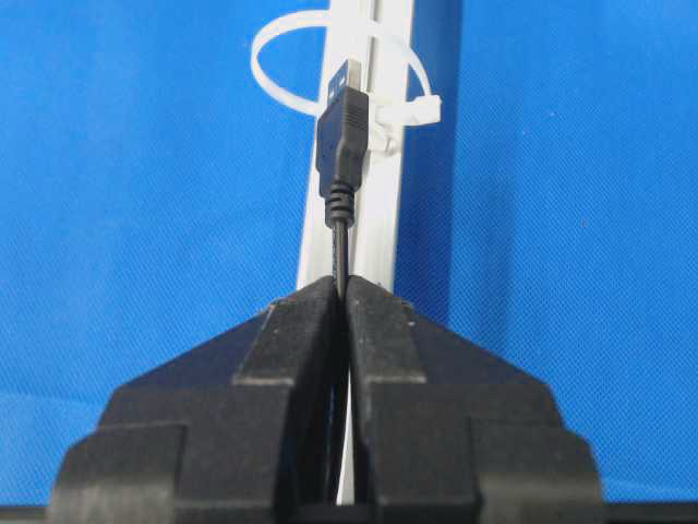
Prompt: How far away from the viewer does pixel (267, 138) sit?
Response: Maybe 26.4 cm.

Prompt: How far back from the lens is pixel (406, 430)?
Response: Maybe 7.3 cm.

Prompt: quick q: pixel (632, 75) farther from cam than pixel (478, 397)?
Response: yes

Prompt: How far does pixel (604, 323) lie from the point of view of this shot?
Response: Somewhere near 24.6 cm.

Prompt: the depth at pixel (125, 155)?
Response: It's 25.8 cm away.

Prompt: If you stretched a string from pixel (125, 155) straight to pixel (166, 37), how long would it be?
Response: 5.3 cm

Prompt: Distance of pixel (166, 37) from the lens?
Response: Roughly 27.6 cm.

